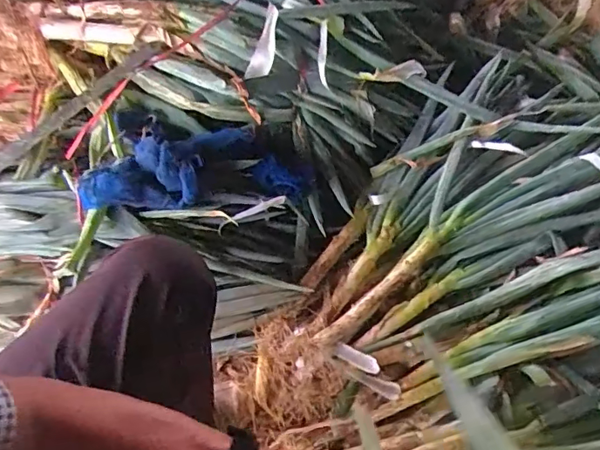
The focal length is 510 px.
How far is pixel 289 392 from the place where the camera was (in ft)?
2.64

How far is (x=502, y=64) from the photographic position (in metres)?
1.07

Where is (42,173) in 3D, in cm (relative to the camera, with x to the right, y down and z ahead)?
(-41.9, -8.4, 82.3)

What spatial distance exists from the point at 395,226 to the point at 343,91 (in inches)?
10.66

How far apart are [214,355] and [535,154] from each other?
700mm

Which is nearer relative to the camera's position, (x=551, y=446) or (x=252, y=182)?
(x=551, y=446)

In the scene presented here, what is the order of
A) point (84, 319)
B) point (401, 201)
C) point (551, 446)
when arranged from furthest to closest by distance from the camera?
point (401, 201) → point (551, 446) → point (84, 319)

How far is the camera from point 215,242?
84.9cm

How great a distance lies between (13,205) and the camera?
2.613 feet

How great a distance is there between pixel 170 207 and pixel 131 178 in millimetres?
74

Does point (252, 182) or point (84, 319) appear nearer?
point (84, 319)

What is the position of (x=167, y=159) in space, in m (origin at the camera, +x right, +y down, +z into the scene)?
(-0.213, -0.106, 0.815)

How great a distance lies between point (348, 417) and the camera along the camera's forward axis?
759 mm

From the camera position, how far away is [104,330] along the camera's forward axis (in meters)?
0.47

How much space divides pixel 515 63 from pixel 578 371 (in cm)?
66.8

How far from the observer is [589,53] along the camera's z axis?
1.31 m

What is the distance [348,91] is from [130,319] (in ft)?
2.06

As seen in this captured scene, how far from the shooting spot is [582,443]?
0.72 metres

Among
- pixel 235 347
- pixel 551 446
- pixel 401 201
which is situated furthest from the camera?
pixel 401 201

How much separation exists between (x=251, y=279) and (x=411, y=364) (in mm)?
294

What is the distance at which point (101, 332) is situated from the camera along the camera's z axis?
1.551 feet

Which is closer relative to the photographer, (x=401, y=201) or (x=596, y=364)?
(x=596, y=364)

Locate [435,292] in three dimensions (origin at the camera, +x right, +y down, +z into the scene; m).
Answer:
(0.229, 0.114, 0.854)
